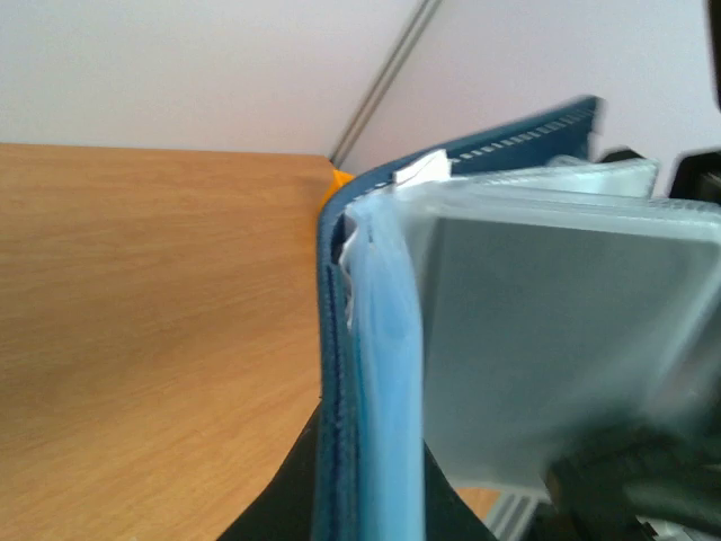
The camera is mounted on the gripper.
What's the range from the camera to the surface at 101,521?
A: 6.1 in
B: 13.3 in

B

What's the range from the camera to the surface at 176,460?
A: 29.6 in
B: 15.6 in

B

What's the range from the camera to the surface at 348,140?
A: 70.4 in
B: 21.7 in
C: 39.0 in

C

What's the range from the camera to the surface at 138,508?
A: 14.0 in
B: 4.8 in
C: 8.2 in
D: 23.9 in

A

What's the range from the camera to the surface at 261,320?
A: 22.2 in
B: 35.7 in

A

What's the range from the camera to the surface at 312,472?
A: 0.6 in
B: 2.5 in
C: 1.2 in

B

